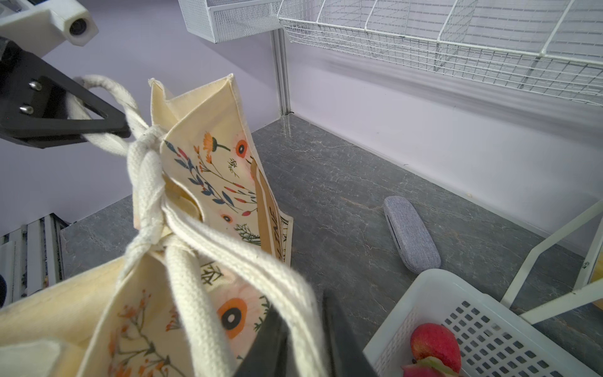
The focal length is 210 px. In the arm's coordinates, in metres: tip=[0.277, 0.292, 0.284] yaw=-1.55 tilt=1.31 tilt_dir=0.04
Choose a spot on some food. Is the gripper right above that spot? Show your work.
Food: at (432, 338)
Spot straight below the gripper: (302, 302)
Offset right in the image ≈ 0.147 m
Offset up in the image ≈ 0.037 m (measured parallel to the ground, though from here the point appears below the landing spot)
Image right, in the arm's axes = (cos(yaw), sin(yaw)) = (cos(-1.55), sin(-1.55)) = (0.021, -1.000)
Image up, in the arm's axes = (-sin(yaw), cos(yaw)) = (1.000, 0.021)
Move = offset right · image right + offset up · image up = 0.147 · (0.021, -1.000) + 0.037 · (1.000, 0.021) = (0.040, -0.146) m
New position = tip + move = (0.277, 0.292) + (0.040, -0.146) = (0.317, 0.146) m
Length of the move = √(0.040² + (-0.146)²) = 0.151 m
Lined up (within 0.02 m)? 0.151 ≥ 0.02, so no
